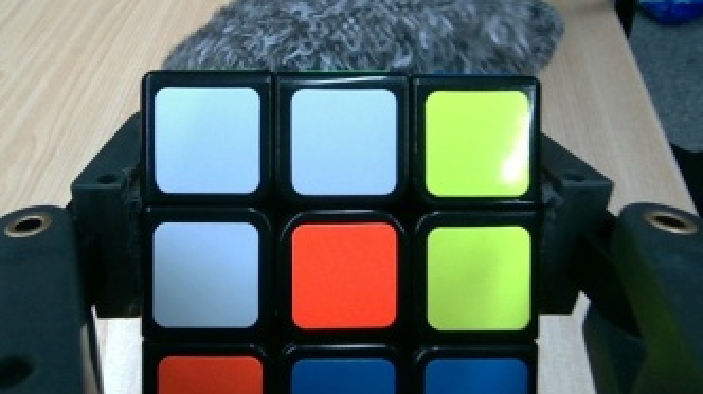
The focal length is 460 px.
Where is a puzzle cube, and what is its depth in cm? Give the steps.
Pixel: (344, 242)
Opposite edges: (140, 236), (538, 236)
Size in the image = 538 - 140 = 398 px
Real size ≈ 6.4 cm
Depth = focal length * real size / size in the image = 460 * 6.4 / 398 = 7.4 cm
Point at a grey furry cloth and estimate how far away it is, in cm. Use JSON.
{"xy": [390, 24], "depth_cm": 12.2}
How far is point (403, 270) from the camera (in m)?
0.072
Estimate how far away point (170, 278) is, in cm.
7.3
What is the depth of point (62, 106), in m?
0.309
